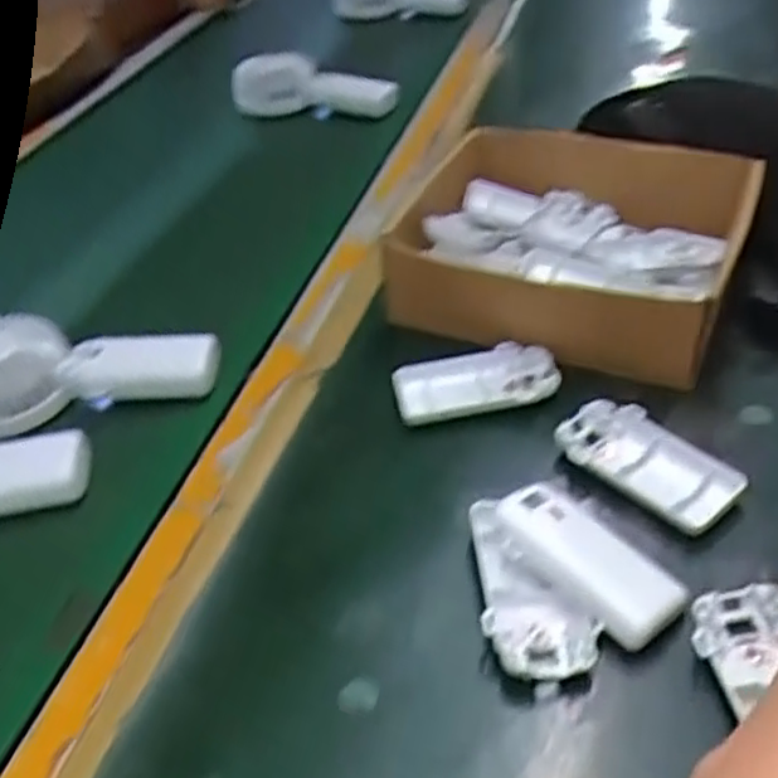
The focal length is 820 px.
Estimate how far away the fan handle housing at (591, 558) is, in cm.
39.0
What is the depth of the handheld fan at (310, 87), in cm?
89.1
